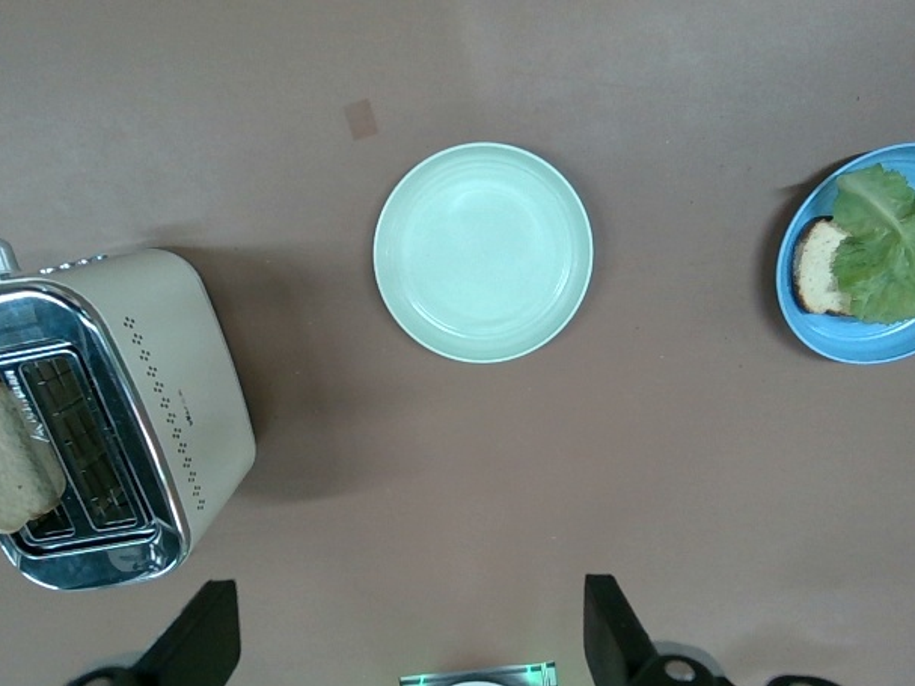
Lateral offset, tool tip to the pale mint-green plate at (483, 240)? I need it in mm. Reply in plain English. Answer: The lateral move that lines the hand up with the pale mint-green plate at (483, 240) is 38 mm to the right.
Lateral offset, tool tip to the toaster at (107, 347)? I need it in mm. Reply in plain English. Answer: The lateral move that lines the hand up with the toaster at (107, 347) is 230 mm to the left.
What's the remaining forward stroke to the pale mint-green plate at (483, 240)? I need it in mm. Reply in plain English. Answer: Projected onto the approach axis, the distance from the fingertips to the pale mint-green plate at (483, 240) comes to 392 mm.
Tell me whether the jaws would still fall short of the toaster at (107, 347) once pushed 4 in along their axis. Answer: Yes.
